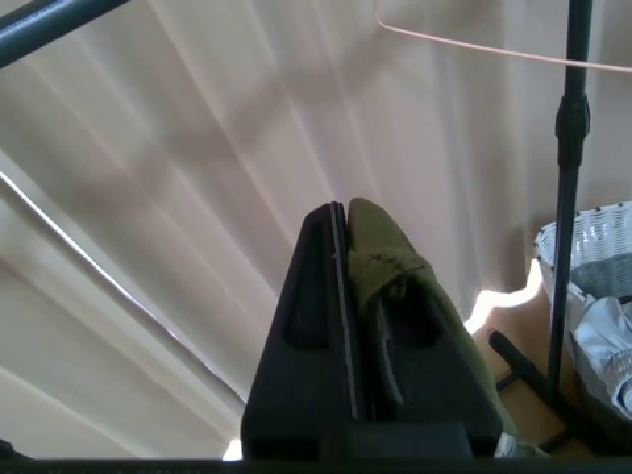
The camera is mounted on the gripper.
Query: Which object lies further away from the lens, the spot at pixel (622, 175) or the spot at pixel (477, 150)?
Result: the spot at pixel (622, 175)
Query: Is the spot at pixel (427, 383) farther from the camera than the spot at pixel (90, 211), or is it the other way around?
Result: the spot at pixel (90, 211)
Query: Identify the one closer to the camera: the spot at pixel (498, 73) or the spot at pixel (468, 366).
Result: the spot at pixel (468, 366)
Query: Give an estimate of the distance between the spot at pixel (353, 99) and the spot at pixel (427, 383). Report lengths in centimetres. No need to be exact.
Result: 66 cm
Query: The spot at pixel (353, 99) is how far from the camera? Report lengths in centimetres. No need to be exact.
Result: 69 cm
Query: Determine the distance from the spot at pixel (477, 150) to the spot at pixel (498, 73). Report lengths in centimetres. No need to be exact.
Result: 15 cm
